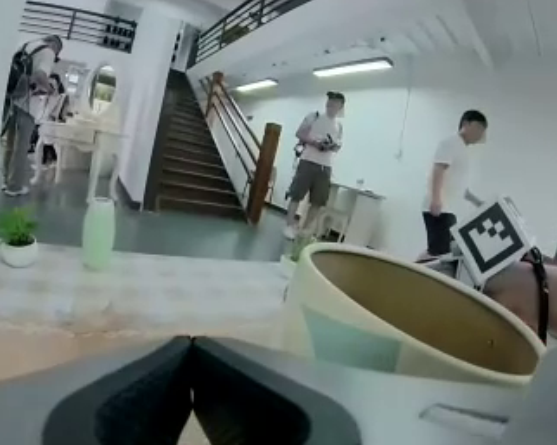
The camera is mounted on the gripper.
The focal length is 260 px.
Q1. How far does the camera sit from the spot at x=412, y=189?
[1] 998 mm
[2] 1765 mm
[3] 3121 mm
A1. 3

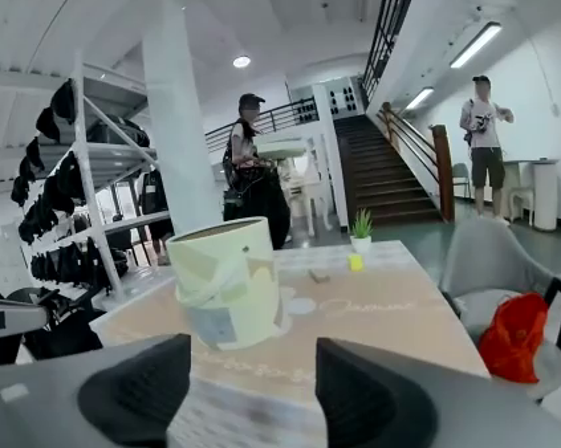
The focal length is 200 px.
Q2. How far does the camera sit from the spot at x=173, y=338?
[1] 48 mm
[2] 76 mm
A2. 2

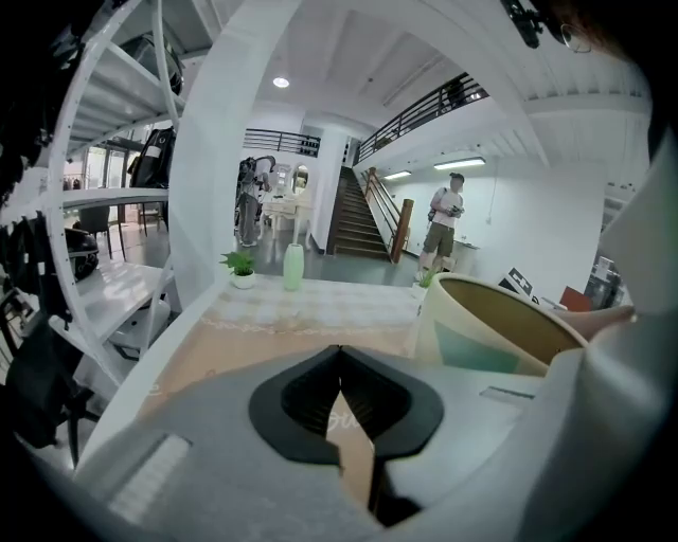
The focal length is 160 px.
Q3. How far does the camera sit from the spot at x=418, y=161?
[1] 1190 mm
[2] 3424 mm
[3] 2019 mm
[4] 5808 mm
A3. 2

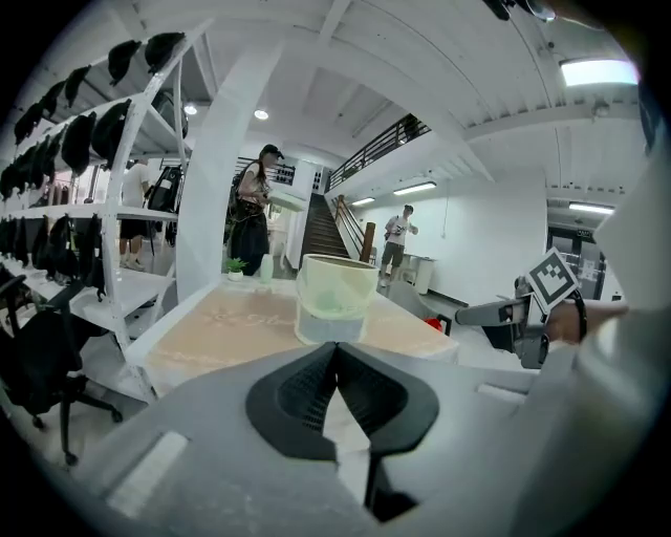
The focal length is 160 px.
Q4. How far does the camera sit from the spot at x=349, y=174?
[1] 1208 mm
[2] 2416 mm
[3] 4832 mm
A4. 3

